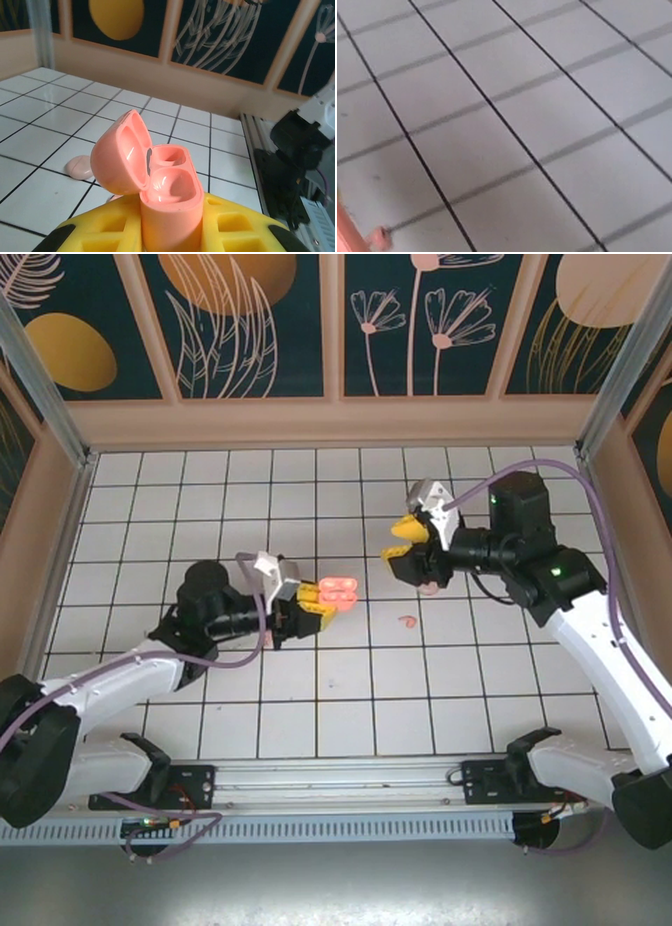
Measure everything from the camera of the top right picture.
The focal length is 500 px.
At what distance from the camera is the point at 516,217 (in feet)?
1.519

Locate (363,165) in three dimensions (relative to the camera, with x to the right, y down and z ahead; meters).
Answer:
(-0.145, 0.041, 0.496)

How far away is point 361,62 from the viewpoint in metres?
0.602

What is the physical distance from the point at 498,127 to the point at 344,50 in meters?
0.235

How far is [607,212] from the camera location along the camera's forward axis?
470 mm

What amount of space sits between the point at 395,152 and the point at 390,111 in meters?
0.060

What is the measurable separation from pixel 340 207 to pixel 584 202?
32.6cm

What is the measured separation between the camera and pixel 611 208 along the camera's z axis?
47.3 centimetres

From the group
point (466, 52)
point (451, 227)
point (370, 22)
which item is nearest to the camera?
point (451, 227)

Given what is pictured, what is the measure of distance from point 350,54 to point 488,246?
317 millimetres

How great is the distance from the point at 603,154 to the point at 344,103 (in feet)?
0.950

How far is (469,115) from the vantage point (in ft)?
1.793

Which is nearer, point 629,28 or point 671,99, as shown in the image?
point 671,99

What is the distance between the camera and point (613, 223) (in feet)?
1.515

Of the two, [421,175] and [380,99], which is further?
[380,99]

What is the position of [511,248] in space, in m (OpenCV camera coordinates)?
(0.005, 0.108, 0.441)

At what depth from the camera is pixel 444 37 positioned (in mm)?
637

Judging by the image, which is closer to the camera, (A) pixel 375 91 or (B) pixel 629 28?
(A) pixel 375 91

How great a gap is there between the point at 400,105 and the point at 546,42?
0.202 meters

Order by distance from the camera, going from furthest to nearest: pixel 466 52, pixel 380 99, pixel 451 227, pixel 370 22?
pixel 370 22, pixel 466 52, pixel 380 99, pixel 451 227

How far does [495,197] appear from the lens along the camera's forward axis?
1.564 ft

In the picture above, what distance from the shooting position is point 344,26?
0.652 m

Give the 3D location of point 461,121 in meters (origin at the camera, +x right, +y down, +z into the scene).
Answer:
(-0.048, -0.005, 0.540)
